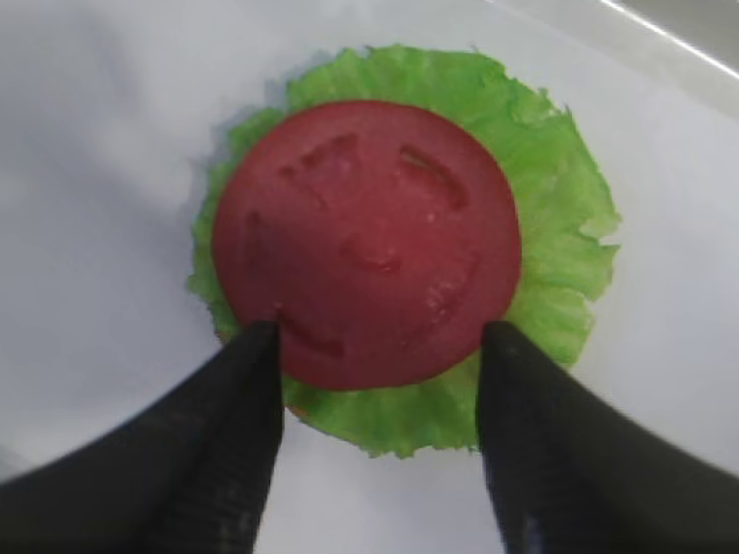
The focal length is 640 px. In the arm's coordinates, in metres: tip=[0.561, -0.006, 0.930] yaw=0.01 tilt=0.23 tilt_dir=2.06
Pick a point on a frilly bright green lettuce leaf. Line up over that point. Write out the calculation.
Frilly bright green lettuce leaf: at (566, 207)
Where the gripper would land: (401, 325)
Error right in the image ≈ 0.045 m
Error up in the image ≈ 0.030 m
Image right, in the arm's axes = (cos(yaw), sin(yaw)) = (cos(0.01), sin(0.01)) = (1.000, 0.010)
Image up, in the arm's axes = (-sin(yaw), cos(yaw)) = (-0.010, 1.000)
Move = error right · image right + error up · image up = 0.045 · (1.000, 0.010) + 0.030 · (-0.010, 1.000) = (0.045, 0.030) m
New position = tip + move = (0.561, -0.006) + (0.045, 0.030) = (0.606, 0.024) m
Length of the move = √(0.045² + 0.030²) = 0.054 m
Lined up before moving (within 0.02 m)? 0.054 ≥ 0.02, so no
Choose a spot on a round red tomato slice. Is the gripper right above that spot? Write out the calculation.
Round red tomato slice: at (368, 231)
Where the gripper would land: (401, 325)
Error right in the image ≈ -0.009 m
Error up in the image ≈ 0.025 m
Image right, in the arm's axes = (cos(yaw), sin(yaw)) = (cos(0.01), sin(0.01)) = (1.000, 0.010)
Image up, in the arm's axes = (-sin(yaw), cos(yaw)) = (-0.010, 1.000)
Move = error right · image right + error up · image up = -0.009 · (1.000, 0.010) + 0.025 · (-0.010, 1.000) = (-0.009, 0.025) m
New position = tip + move = (0.561, -0.006) + (-0.009, 0.025) = (0.552, 0.019) m
Length of the move = √((-0.009)² + 0.025²) = 0.027 m
Lined up (within 0.02 m)? 0.027 ≥ 0.02, so no
